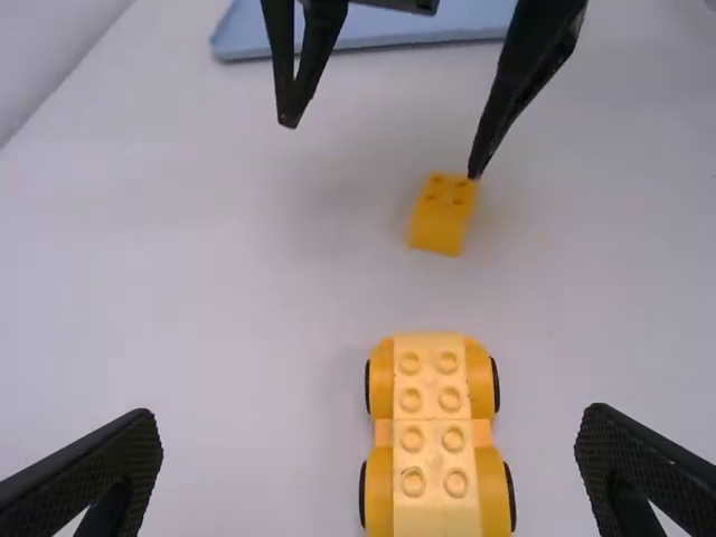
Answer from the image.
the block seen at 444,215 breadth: 3 centimeters
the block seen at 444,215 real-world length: 5 centimeters
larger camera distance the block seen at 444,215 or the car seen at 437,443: the block
